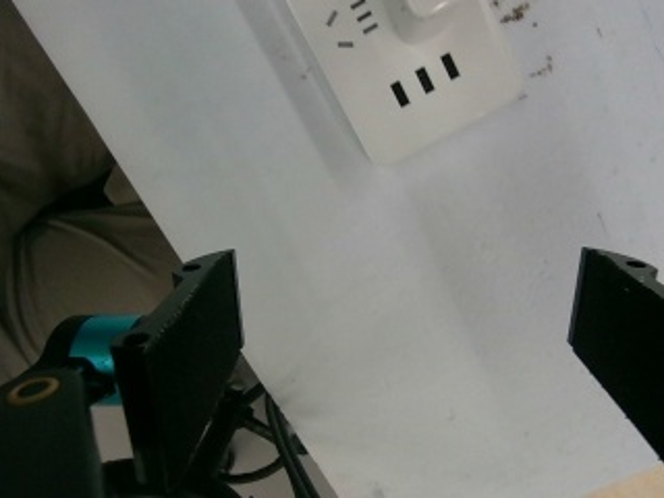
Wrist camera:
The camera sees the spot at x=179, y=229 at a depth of 0.28m.
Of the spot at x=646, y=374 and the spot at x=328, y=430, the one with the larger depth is the spot at x=328, y=430.
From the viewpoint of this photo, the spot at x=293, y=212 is 0.27m away.
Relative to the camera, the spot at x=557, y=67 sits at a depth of 0.24m.
